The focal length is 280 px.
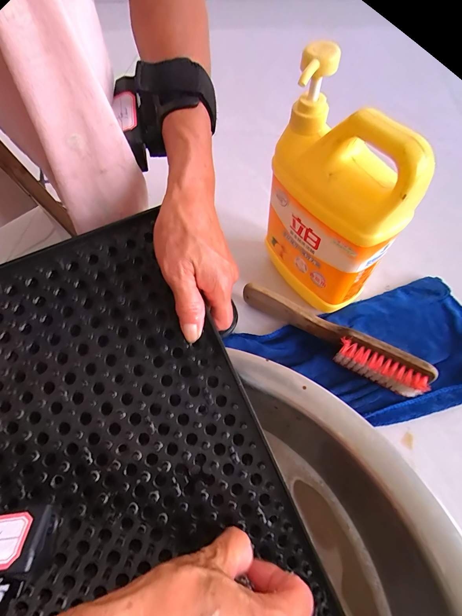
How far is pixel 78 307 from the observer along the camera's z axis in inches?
8.75

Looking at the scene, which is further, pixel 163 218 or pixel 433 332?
pixel 433 332

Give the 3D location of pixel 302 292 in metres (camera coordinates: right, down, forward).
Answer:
(0.095, -0.021, 0.378)

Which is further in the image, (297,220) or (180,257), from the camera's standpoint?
(297,220)

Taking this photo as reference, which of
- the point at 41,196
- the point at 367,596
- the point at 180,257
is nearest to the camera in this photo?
the point at 180,257

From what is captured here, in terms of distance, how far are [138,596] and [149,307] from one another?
0.167 meters

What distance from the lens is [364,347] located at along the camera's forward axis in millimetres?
317

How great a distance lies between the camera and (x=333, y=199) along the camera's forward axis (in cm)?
24.3

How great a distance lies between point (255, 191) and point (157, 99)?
341 mm

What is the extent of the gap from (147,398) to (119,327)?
5.9 centimetres

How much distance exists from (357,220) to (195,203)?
0.135 m

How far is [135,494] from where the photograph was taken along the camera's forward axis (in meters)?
0.208

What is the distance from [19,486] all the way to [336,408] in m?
0.237

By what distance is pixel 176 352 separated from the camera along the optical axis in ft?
0.739

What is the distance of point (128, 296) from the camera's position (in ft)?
0.745

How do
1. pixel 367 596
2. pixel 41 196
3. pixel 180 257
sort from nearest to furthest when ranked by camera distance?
pixel 180 257 → pixel 367 596 → pixel 41 196

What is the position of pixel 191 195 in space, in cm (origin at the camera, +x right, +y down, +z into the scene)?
(-2.9, -8.0, 20.4)

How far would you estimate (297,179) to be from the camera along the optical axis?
0.884 feet

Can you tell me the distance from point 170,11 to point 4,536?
0.342 m

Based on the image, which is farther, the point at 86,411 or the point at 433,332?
the point at 433,332

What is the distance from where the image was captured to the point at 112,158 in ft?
0.698

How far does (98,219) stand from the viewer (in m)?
0.256

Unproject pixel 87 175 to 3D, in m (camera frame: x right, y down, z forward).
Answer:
(-0.110, -0.101, 0.217)
